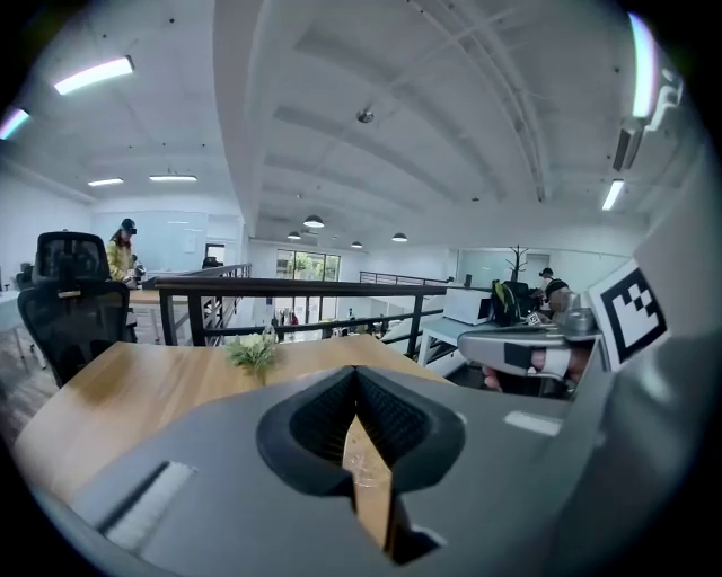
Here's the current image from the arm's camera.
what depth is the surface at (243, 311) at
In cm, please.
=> Roughly 312.4 centimeters.
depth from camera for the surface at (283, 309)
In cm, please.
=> About 761.0 centimeters.
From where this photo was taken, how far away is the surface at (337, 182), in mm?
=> Approximately 4189 millimeters.
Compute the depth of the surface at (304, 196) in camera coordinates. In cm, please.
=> Its depth is about 496.3 centimeters.
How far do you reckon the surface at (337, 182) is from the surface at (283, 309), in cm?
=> Roughly 600.2 centimeters.
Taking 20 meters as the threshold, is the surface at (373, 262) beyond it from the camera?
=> Nope
